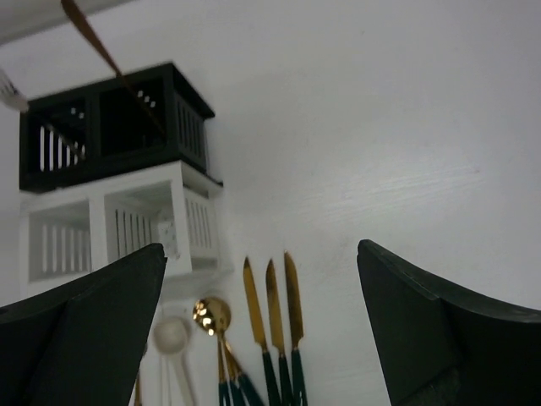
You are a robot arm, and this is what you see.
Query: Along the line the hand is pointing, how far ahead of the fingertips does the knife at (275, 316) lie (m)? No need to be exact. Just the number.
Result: 0.08
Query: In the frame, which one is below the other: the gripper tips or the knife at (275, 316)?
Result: the knife at (275, 316)
